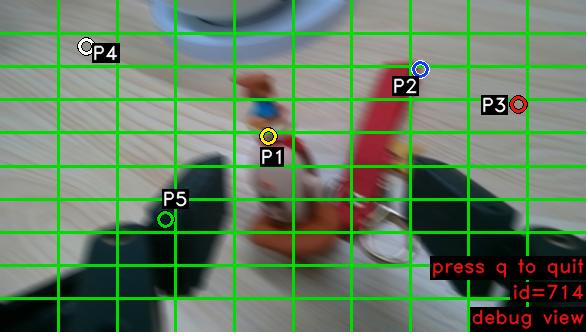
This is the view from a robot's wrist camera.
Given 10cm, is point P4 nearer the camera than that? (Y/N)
N

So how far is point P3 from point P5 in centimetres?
18.7

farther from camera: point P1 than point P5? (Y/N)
Y

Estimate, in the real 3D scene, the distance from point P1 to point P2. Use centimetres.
13.8

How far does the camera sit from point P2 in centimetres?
18.7

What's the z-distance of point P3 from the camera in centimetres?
16.4

